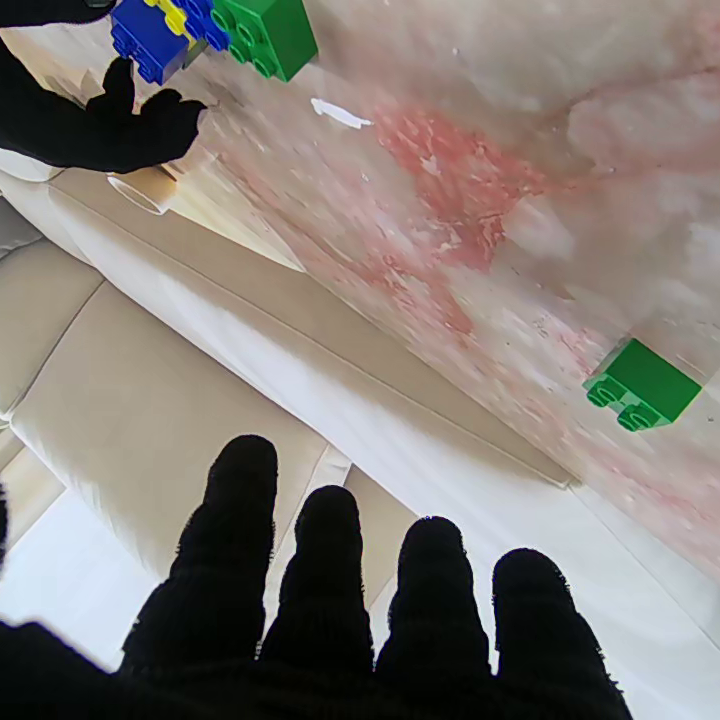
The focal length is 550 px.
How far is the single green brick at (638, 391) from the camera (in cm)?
24.0
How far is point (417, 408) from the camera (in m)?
0.539
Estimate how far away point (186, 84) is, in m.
0.365
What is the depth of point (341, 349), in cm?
57.6
